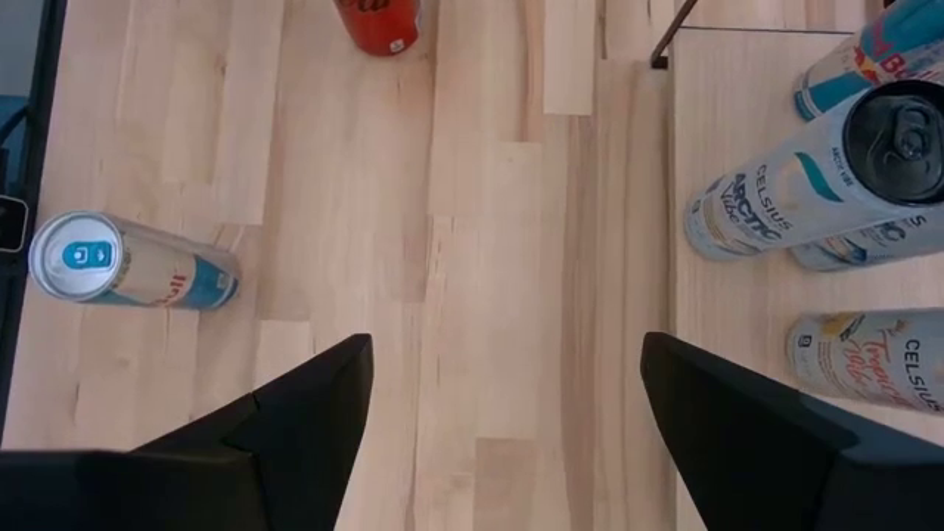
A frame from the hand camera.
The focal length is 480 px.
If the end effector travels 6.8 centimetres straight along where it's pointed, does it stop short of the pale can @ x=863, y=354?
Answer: yes
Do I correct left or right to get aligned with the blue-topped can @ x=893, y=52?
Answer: right
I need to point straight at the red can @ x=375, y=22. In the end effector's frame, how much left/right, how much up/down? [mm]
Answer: left by 83; up by 105
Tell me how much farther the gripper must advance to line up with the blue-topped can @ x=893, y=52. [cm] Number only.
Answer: 20.1
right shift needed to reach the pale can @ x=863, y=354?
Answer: yes
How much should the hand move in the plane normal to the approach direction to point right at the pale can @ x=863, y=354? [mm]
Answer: right by 212; down by 83
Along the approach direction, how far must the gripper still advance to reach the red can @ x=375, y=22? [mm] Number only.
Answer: 313
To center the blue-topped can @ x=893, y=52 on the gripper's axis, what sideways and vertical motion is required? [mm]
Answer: right by 232; up by 77
